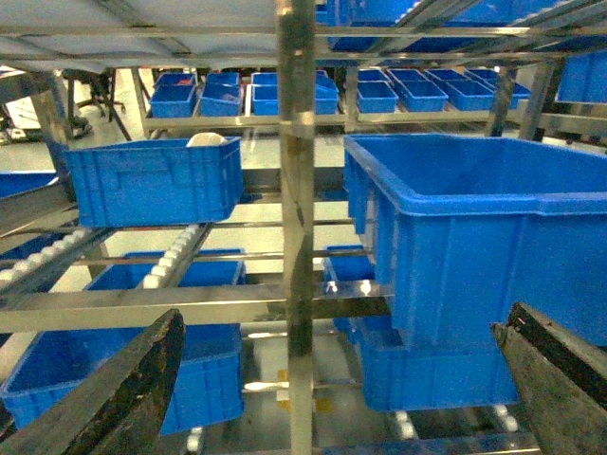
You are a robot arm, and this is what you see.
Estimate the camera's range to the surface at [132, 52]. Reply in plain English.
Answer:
Approximately 75.9 cm.
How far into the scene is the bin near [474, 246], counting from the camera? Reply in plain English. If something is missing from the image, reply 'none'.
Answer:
Somewhere near 35.3 cm.
